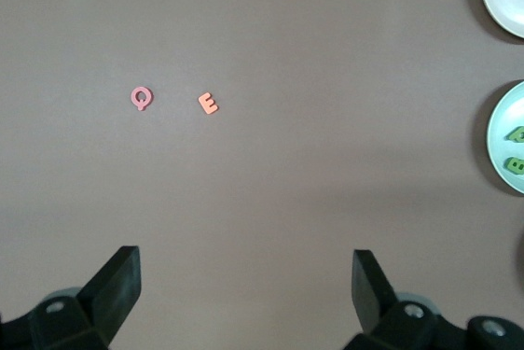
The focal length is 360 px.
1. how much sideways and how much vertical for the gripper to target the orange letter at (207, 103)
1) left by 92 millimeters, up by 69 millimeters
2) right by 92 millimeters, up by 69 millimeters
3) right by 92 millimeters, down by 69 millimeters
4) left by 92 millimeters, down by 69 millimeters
1
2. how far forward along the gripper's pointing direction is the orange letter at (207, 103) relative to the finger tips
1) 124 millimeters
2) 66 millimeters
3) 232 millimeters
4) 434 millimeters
4
